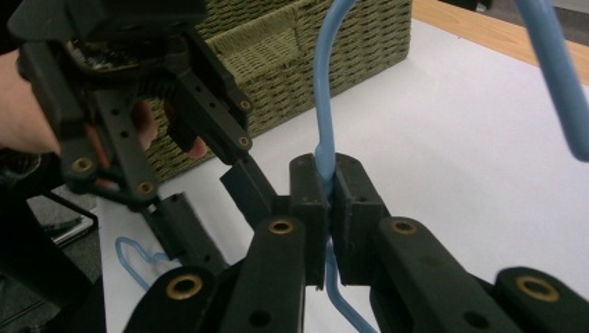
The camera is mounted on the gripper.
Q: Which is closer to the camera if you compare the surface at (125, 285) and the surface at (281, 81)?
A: the surface at (125, 285)
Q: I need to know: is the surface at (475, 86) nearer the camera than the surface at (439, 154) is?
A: no
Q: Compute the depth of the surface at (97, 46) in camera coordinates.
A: 12.9 centimetres
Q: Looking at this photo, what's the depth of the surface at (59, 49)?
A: 12.3 centimetres
